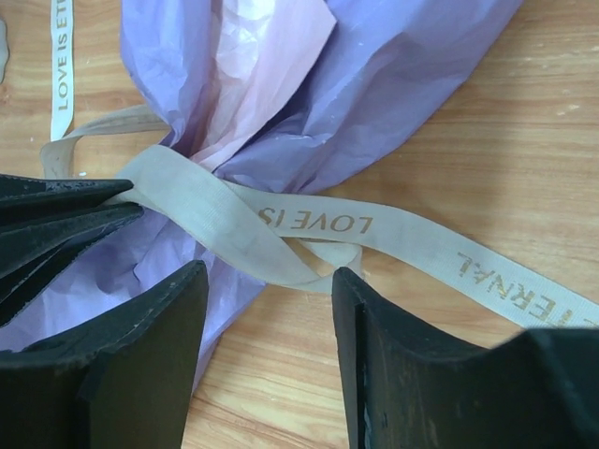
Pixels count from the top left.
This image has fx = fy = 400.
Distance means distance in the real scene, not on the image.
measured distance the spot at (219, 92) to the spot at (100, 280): 13 cm.
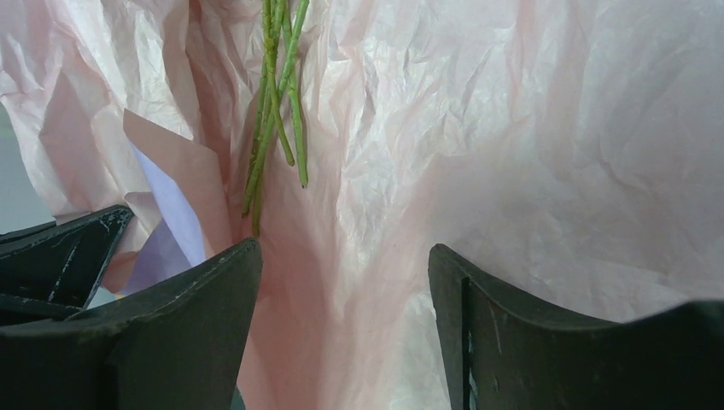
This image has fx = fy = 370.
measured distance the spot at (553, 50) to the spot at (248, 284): 14 cm.
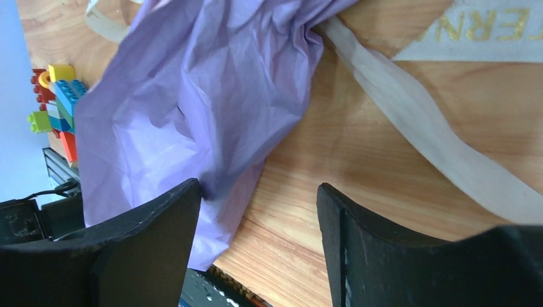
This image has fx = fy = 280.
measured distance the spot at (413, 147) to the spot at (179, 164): 13 cm.
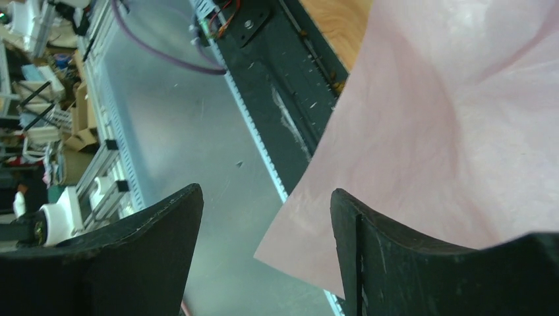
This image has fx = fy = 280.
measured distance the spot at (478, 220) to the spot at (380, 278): 21 cm.
